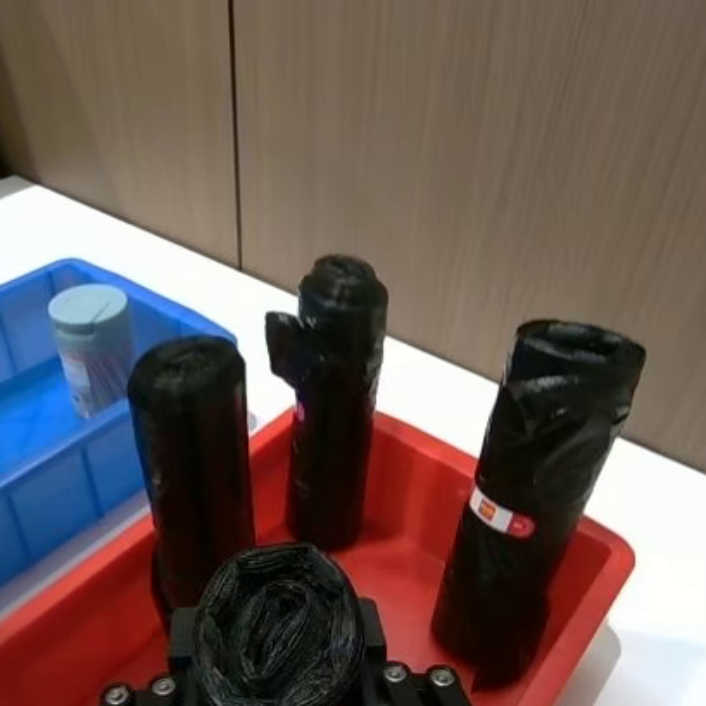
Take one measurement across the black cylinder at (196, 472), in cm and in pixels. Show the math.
Actual size ≈ 3.9 cm
Endpoints: (143, 476), (247, 469)
Size in the image = √((247 - 143)² + (476 - 469)²) = 104 px
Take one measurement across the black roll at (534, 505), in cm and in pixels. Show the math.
Actual size ≈ 4.2 cm
Endpoints: (476, 487), (578, 519)
Size in the image = √((578 - 476)² + (519 - 487)²) = 107 px
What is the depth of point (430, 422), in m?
0.467
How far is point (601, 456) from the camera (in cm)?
25.4
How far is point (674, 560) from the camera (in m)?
0.375
